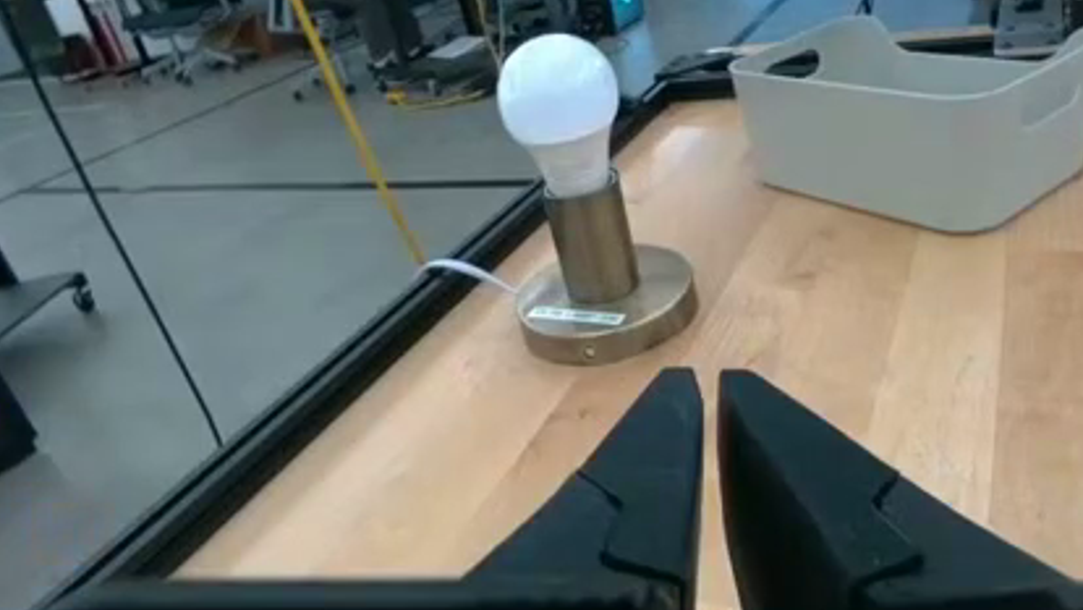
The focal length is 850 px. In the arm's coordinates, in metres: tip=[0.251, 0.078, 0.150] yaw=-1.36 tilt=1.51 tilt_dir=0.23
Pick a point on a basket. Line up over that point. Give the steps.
Basket: pixel (922, 137)
Going straight down, the gripper lands: below the picture
Error right in the picture ≈ 0.132 m
Error up in the picture ≈ 0.353 m
Picture right, in the arm's axes = (cos(yaw), sin(yaw)) = (cos(-1.36), sin(-1.36)) = (0.209, -0.978)
Picture up, in the arm's axes = (-sin(yaw), cos(yaw)) = (0.978, 0.209)
Move = error right * picture right + error up * picture up = 0.132 * (0.209, -0.978) + 0.353 * (0.978, 0.209) = (0.373, -0.055) m
New position = tip + move = (0.251, 0.078) + (0.373, -0.055) = (0.624, 0.023) m
Distance to move = sqrt(0.373^2 + (-0.055)^2) = 0.377 m
Already lined up (within 0.02 m)? 0.377 >= 0.02, so no
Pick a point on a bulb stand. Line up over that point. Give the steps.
Bulb stand: pixel (608, 302)
Going straight down, the gripper lands: below the picture
Error right in the picture ≈ -0.049 m
Error up in the picture ≈ 0.305 m
Picture right, in the arm's axes = (cos(yaw), sin(yaw)) = (cos(-1.36), sin(-1.36)) = (0.209, -0.978)
Picture up, in the arm's axes = (-sin(yaw), cos(yaw)) = (0.978, 0.209)
Move = error right * picture right + error up * picture up = -0.049 * (0.209, -0.978) + 0.305 * (0.978, 0.209) = (0.288, 0.112) m
New position = tip + move = (0.251, 0.078) + (0.288, 0.112) = (0.539, 0.190) m
Distance to move = sqrt(0.288^2 + 0.112^2) = 0.309 m
Already lined up (within 0.02 m)? 0.309 >= 0.02, so no
